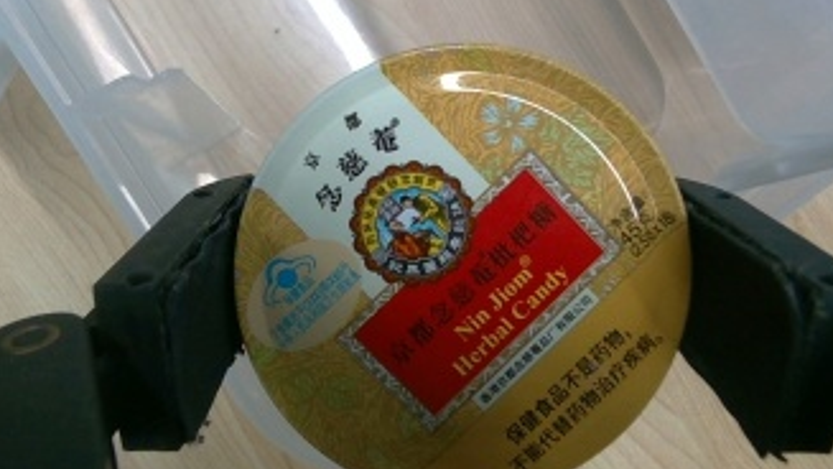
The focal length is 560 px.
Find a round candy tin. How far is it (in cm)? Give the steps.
Position in the image: (462, 256)
Opposite edges: (238, 261), (689, 261)
Size in the image = 689 - 238 = 451 px
Real size ≈ 6.4 cm
Depth = focal length · real size / size in the image = 560 · 6.4 / 451 = 7.9 cm
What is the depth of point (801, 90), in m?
0.24
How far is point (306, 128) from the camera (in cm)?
7.7
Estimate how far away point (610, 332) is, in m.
0.08
